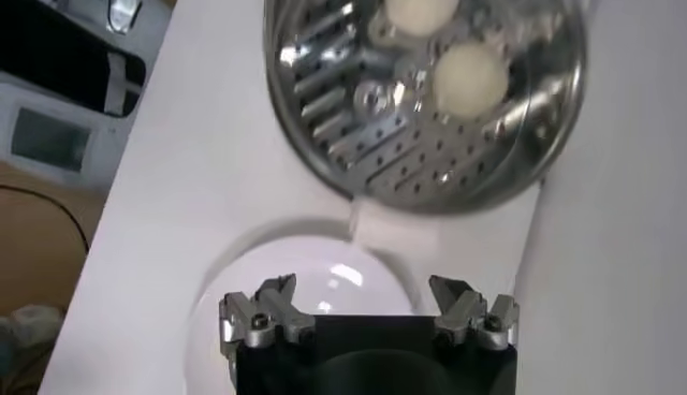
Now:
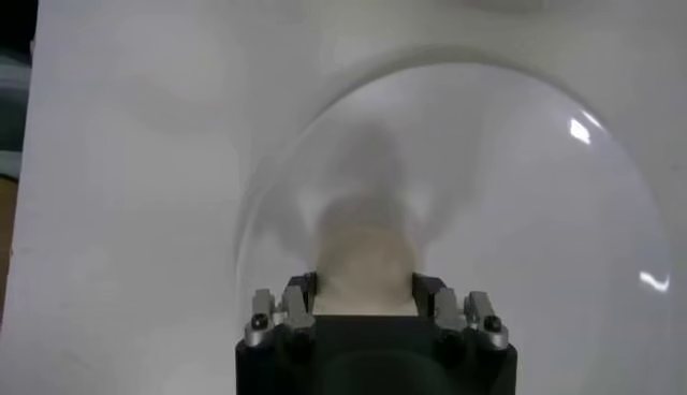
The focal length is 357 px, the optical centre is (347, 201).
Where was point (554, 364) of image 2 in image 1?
out of view
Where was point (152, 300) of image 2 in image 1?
[135, 330]
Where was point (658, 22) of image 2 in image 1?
[447, 225]
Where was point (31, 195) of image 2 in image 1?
[85, 266]
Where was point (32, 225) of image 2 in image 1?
[82, 281]
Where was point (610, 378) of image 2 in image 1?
out of view
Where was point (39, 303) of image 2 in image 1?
[76, 322]
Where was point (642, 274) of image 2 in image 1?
hidden
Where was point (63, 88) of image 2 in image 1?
[114, 213]
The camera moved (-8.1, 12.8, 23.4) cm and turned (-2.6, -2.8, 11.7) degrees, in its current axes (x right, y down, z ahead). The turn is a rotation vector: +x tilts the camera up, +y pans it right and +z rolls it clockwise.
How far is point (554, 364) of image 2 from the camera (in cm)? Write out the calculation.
Match in image 1: out of view, so can't triangulate
Estimated depth ≈ 27.4 cm
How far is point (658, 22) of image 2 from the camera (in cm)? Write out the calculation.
Match in image 1: (447, 225)
Lens distortion: small
Without the rotation = (447, 225) rotated by (2.6, 2.8, -11.7) degrees = (467, 186)
Parallax in x = 467 − 658 = -191 px
Pixels from centre = 467 − 347 = 120 px
Depth = (focal length × move right − pixels from centre × move ahead) / parallax = (357 × (-8.1) − 120 × 23.4) / (-191) = (-2891.7 − 2808) / (-191) = -5699.7 / (-191) = 29.8 cm
